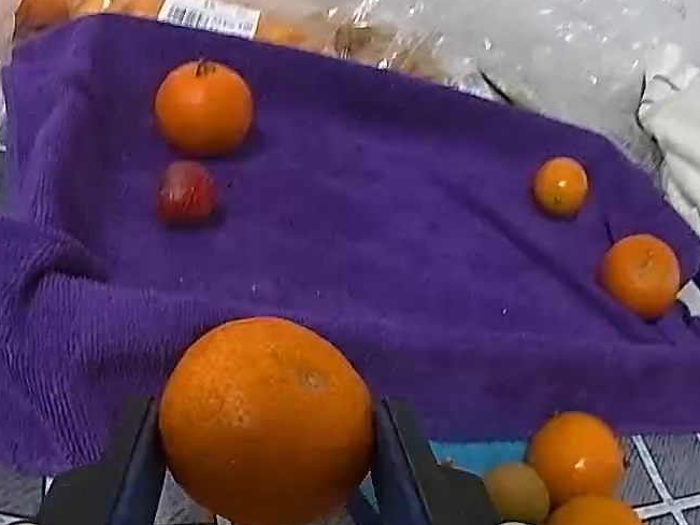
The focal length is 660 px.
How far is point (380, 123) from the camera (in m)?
0.353
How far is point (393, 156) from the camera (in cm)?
34.2
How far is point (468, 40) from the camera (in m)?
0.417
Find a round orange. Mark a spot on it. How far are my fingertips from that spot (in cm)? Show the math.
Where the fingertips would meet: pixel (265, 418), depth ≈ 13.1 cm
Round orange: pixel (265, 438), depth ≈ 10.0 cm
Ahead = object depth − fingertip depth = 10.0 − 13.1 = -3.1 cm
Right of the fingertips ≈ 0.0 cm
Down from the fingertips ≈ -0.5 cm
Distance = √(ahead² + right² + down²) = √((-3.1)² + 0.0² + (-0.5)²) = 3.1 cm
